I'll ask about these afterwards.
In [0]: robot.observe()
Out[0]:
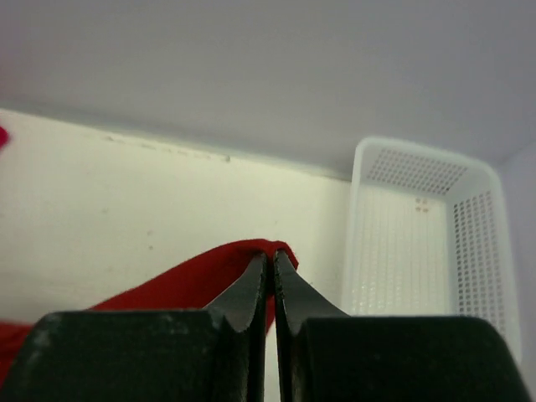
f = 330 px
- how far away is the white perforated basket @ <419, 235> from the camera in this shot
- 628mm
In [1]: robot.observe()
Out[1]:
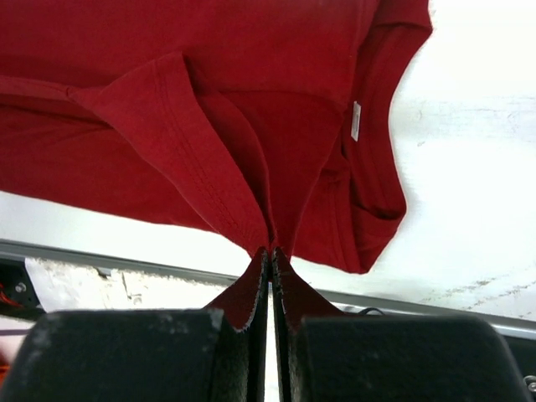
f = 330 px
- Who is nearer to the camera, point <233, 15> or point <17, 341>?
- point <233, 15>
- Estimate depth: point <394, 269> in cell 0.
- 595mm
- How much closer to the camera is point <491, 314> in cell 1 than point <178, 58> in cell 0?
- 193mm
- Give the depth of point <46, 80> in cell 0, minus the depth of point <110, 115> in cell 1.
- 304mm
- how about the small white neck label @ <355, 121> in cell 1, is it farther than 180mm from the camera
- yes
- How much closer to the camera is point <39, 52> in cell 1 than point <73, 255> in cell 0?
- 216mm
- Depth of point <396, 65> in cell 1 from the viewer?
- 237mm
